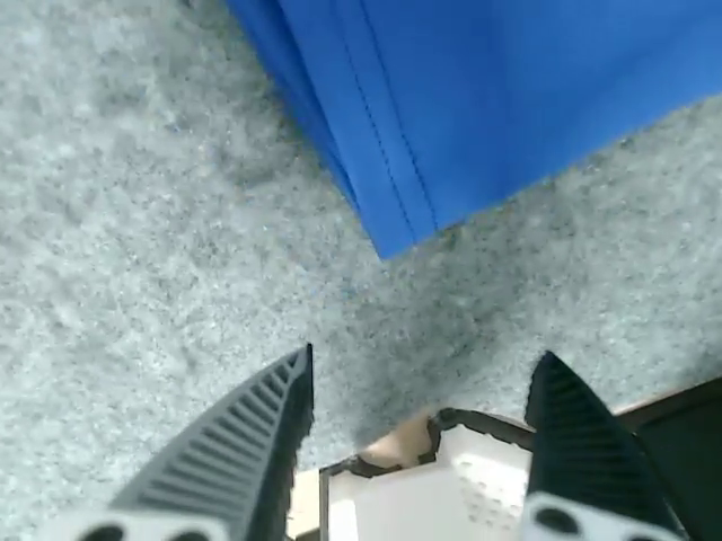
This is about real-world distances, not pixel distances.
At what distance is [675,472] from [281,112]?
0.715ft

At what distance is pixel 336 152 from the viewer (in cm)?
12.8

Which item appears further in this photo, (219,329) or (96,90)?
(219,329)

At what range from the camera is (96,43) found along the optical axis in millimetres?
108

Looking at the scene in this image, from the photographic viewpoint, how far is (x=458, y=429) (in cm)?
20.0

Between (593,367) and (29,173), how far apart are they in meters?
0.201

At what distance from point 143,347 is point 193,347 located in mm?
14

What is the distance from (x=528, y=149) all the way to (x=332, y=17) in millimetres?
61

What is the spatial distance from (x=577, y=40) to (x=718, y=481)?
192 millimetres

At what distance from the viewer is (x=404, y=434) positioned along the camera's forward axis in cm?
20.6

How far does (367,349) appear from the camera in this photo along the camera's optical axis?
0.177 meters

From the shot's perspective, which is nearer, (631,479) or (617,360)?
(631,479)

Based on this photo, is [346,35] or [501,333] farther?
[501,333]

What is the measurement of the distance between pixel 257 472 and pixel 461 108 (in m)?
0.094

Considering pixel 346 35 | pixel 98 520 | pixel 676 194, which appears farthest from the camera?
pixel 676 194

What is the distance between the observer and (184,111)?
0.120m

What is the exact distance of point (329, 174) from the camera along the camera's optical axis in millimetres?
136

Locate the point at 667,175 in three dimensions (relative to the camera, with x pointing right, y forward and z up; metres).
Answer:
(0.091, 0.148, 0.027)

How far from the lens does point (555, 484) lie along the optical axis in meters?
0.082

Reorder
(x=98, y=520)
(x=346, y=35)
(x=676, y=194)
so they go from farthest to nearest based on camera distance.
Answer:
1. (x=676, y=194)
2. (x=346, y=35)
3. (x=98, y=520)

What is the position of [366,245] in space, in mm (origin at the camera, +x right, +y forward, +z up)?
(4, 152, 7)

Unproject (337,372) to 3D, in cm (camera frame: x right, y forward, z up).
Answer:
(-0.5, 18.0, -3.6)

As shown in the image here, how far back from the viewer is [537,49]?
0.119 metres
